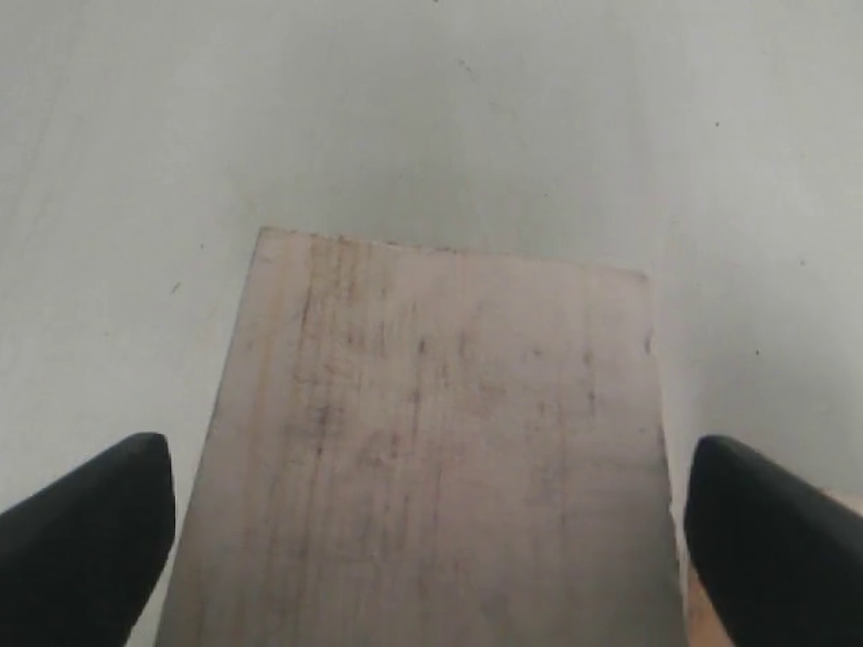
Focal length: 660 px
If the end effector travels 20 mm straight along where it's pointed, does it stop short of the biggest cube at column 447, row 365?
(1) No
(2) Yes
(1)
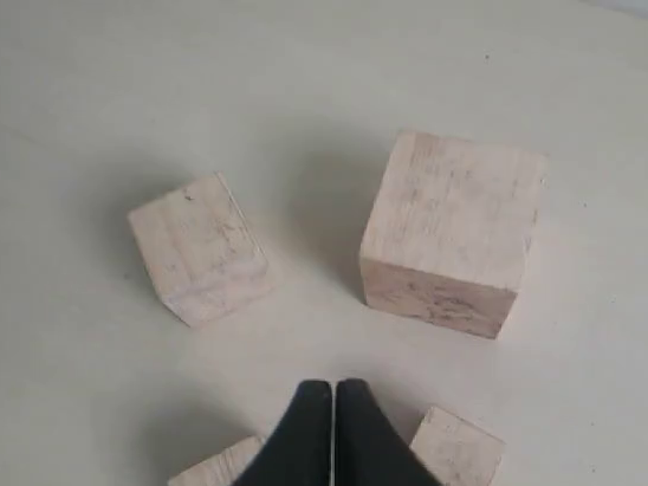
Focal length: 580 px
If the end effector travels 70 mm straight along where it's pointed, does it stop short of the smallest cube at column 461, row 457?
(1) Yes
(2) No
(1)
